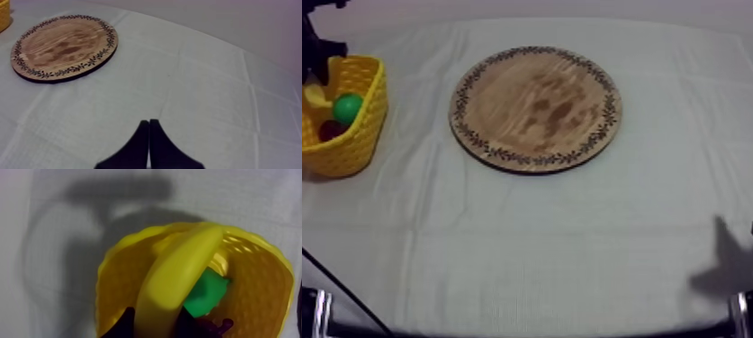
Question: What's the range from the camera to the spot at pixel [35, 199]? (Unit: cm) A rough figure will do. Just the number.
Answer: 27

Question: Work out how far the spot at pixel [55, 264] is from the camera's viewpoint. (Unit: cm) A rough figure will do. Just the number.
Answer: 28

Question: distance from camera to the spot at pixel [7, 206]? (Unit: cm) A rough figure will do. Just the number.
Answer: 24

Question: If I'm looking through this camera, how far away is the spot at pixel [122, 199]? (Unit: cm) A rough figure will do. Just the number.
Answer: 25

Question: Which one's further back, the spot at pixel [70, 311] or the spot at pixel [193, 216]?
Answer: spot at pixel [70, 311]

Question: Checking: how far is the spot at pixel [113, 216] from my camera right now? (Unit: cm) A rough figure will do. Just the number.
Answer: 26

